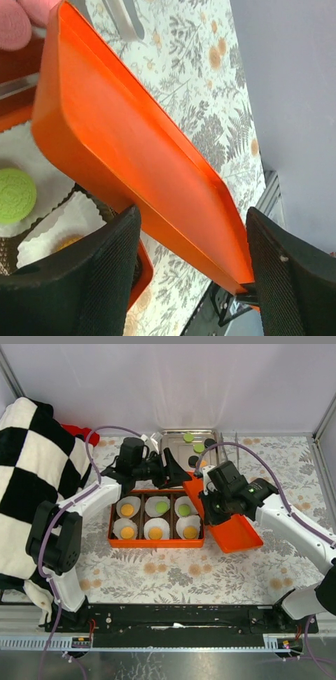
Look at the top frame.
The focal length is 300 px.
Does the green cookie @ (6,195) appear on the left or right relative to the tool tip?

left

Say whether the lid @ (131,154) is less than 200 mm from the pincer tips. Answer yes or no.

yes

How far must I push the gripper forward so the fingertips line up with the green cookie @ (6,195) (millimetres)?

54 mm

